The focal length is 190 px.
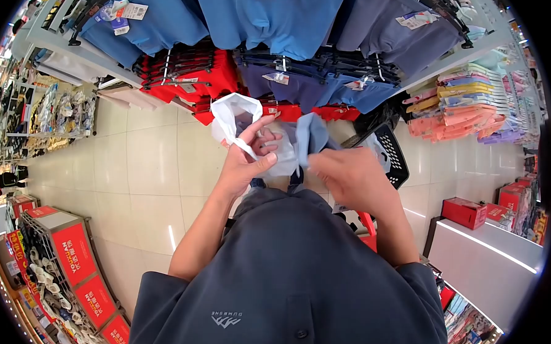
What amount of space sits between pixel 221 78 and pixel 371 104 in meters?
0.68

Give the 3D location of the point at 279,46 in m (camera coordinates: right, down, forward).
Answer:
(0.017, -0.349, 0.444)

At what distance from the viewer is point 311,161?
248 mm

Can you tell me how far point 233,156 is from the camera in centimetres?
32.1

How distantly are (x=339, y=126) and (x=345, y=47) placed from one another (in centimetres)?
95.4

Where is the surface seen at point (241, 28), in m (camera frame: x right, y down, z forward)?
(-0.086, -0.390, 0.402)

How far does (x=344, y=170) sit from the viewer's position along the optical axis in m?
0.21

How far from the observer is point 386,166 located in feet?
3.68

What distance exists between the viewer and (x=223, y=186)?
1.057ft

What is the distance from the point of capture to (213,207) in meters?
0.33

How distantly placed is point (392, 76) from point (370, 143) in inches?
22.29

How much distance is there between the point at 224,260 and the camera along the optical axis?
0.27 m

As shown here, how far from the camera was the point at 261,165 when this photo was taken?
296 mm

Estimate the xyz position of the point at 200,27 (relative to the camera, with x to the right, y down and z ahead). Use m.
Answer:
(-0.196, -0.388, 0.369)

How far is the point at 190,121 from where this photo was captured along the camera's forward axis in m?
1.38

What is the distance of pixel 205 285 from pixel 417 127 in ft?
4.01
